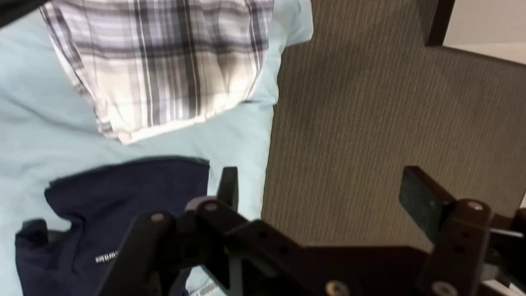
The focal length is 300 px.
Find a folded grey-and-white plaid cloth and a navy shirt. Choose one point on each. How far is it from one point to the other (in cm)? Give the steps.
Folded grey-and-white plaid cloth: pixel (164, 61), depth: about 39.4 cm
Navy shirt: pixel (136, 189), depth: about 41.8 cm
Gap in the image plane: about 17.7 cm
Depth gap = 41.8 - 39.4 = 2.4 cm
Straight-line distance = sqrt(gap in the image plane^2 + depth gap^2) = sqrt(17.7^2 + 2.4^2) = 17.9 cm
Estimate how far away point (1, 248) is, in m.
0.40
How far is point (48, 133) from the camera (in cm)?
37.7
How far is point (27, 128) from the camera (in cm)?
36.7
